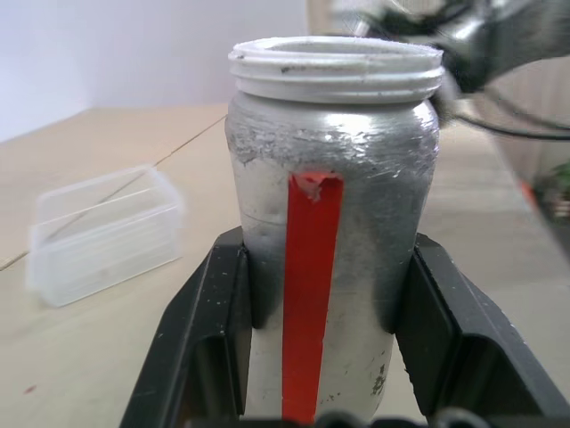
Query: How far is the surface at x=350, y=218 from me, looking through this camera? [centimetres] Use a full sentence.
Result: The camera sees the surface at x=350, y=218 at a depth of 6.4 centimetres.
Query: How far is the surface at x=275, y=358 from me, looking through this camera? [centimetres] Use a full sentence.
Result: The camera sees the surface at x=275, y=358 at a depth of 8.5 centimetres.
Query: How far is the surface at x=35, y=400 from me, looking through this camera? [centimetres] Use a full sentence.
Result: The camera sees the surface at x=35, y=400 at a depth of 16.2 centimetres.
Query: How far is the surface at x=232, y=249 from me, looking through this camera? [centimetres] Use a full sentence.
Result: The camera sees the surface at x=232, y=249 at a depth of 7.8 centimetres.
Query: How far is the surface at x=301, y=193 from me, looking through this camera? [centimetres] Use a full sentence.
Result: The camera sees the surface at x=301, y=193 at a depth of 6.2 centimetres.
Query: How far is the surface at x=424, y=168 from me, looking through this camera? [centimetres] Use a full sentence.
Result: The camera sees the surface at x=424, y=168 at a depth of 6.6 centimetres.
